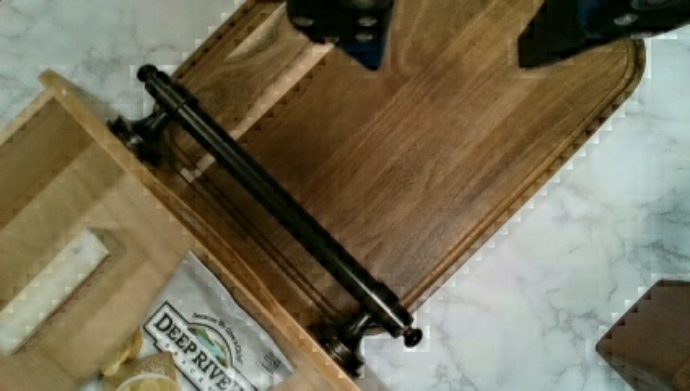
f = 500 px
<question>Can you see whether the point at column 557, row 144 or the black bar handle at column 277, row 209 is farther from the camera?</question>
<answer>The point at column 557, row 144.</answer>
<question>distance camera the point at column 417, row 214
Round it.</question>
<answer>About 45 cm.</answer>
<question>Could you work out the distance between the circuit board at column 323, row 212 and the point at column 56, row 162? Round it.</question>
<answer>Not in this picture.</answer>
